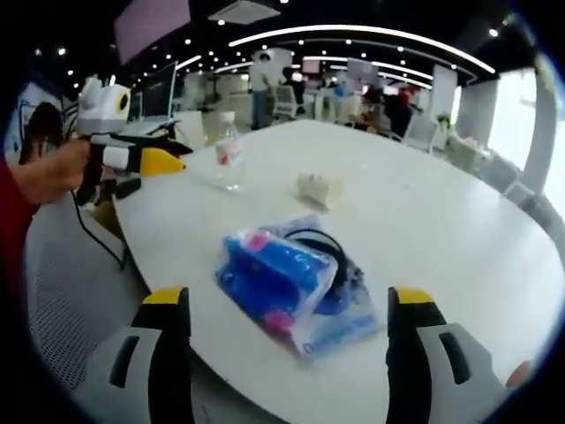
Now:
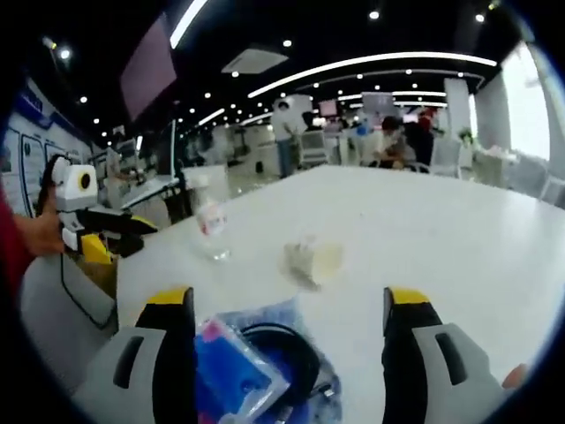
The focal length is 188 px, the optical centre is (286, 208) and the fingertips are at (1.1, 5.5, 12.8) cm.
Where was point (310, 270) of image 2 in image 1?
[325, 196]
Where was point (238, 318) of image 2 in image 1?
[275, 230]
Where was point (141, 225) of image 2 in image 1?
[179, 147]
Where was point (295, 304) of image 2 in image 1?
[316, 218]
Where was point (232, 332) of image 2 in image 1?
[279, 238]
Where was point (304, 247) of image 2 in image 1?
[318, 178]
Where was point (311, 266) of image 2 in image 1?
[326, 193]
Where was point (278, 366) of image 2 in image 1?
[328, 256]
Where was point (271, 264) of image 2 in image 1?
[283, 192]
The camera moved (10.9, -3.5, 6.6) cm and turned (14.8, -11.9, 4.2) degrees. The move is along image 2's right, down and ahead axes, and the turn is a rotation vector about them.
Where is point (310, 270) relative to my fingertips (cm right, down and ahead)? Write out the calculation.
In image 1: (325, 196)
Lens distortion: small
Without the rotation = (325, 196) rotated by (-14.8, 11.9, -4.2) degrees = (370, 241)
Disparity in x = 370 − 310 = 60 px
Pixels from centre = 370 − 286 = 84 px
Depth = (focal length × move right − pixels from centre × move ahead) / disparity = (188 × 10.9 − 84 × 6.6) / 60 = (2049.2 − 554.4) / 60 = 1494.8 / 60 = 24.9 cm
Right of the camera ≈ 3.4 cm
Down from the camera ≈ 8.7 cm
From the fingertips = (right, down, depth) − fingertips = (3.4, 8.7, 24.9) − (1.1, 5.5, 12.8) = (2.3, 3.2, 12.1) cm
Between the fingers? no
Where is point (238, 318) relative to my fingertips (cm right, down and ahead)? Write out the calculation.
In image 1: (275, 230)
Lens distortion: too large to triangulate
Estimated depth ≈ 20.9 cm
Right of the camera ≈ -6.2 cm
Down from the camera ≈ 14.3 cm
From the fingertips = (right, down, depth) − fingertips = (-6.2, 14.3, 20.9) − (1.1, 5.5, 12.8) = (-7.3, 8.8, 8.1) cm
Between the fingers? no
